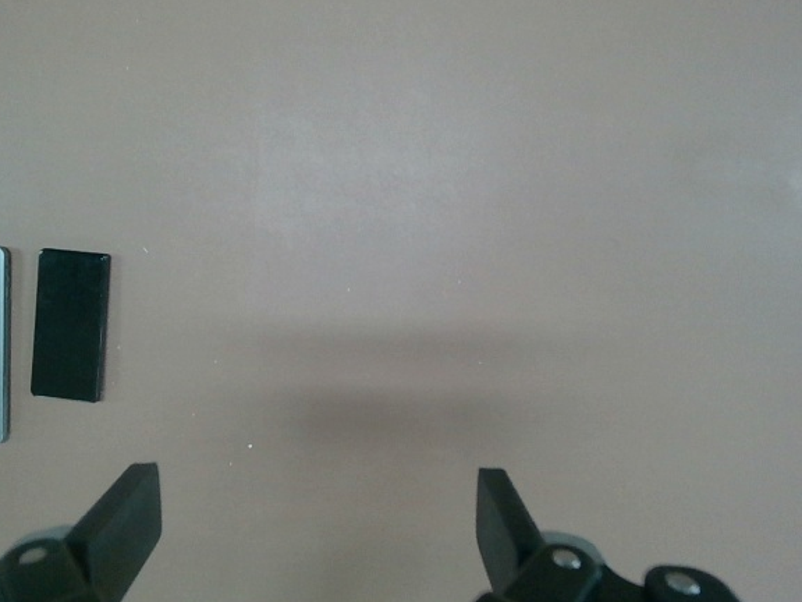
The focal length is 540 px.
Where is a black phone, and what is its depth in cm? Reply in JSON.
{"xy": [73, 278], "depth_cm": 55.3}
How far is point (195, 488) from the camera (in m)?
0.58
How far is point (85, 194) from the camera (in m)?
0.56
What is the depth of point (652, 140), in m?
0.54
